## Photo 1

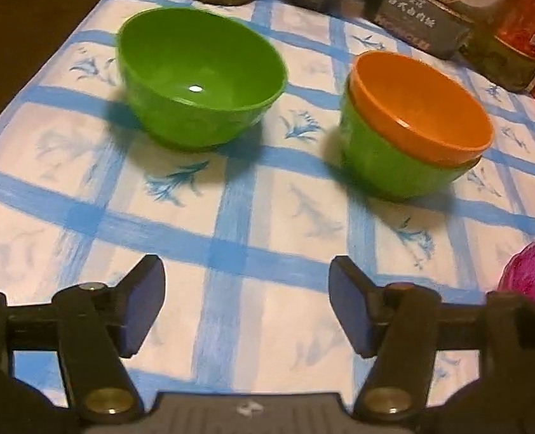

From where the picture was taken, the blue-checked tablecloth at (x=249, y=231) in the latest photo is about 38.4 cm away.
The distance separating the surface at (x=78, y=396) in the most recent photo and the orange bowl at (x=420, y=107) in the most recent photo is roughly 48.3 cm.
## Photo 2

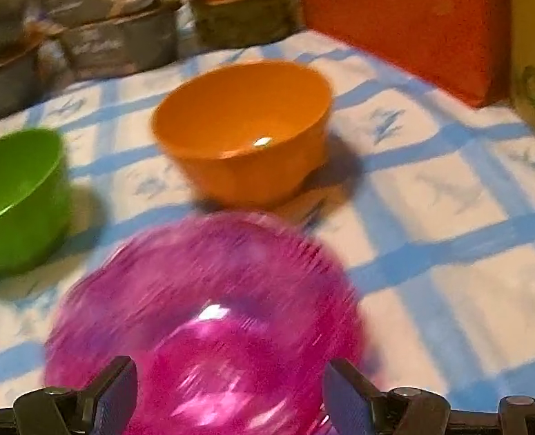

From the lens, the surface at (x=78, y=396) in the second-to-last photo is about 6.4 cm away.
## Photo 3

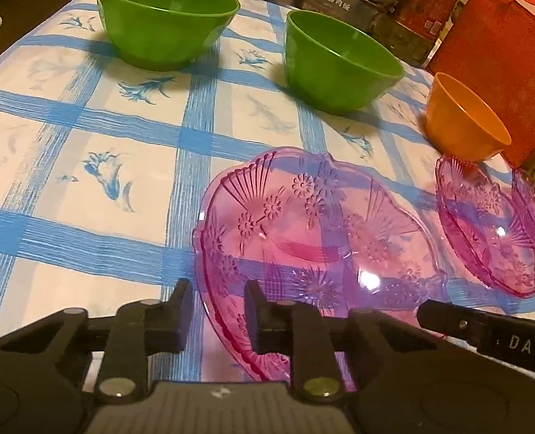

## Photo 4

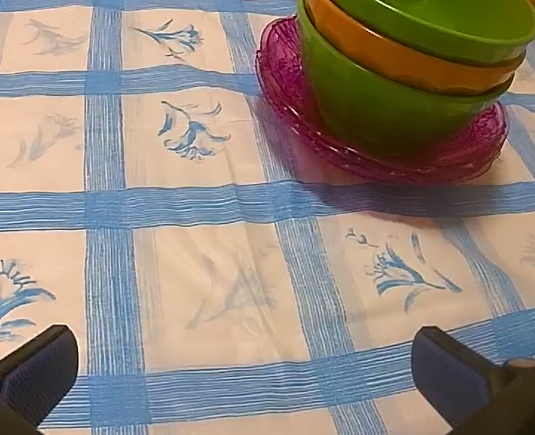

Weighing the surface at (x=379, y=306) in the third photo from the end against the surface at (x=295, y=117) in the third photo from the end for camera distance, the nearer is the surface at (x=379, y=306) in the third photo from the end.
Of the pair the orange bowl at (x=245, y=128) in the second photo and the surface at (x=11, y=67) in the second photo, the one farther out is the surface at (x=11, y=67) in the second photo.
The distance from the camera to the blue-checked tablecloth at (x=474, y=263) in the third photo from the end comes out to 34.5 cm.
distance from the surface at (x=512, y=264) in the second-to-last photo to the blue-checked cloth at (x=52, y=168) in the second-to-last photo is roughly 47.3 cm
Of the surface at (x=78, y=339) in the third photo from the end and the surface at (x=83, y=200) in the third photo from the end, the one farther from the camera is the surface at (x=83, y=200) in the third photo from the end.
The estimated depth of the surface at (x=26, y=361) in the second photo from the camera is 34.2 cm.
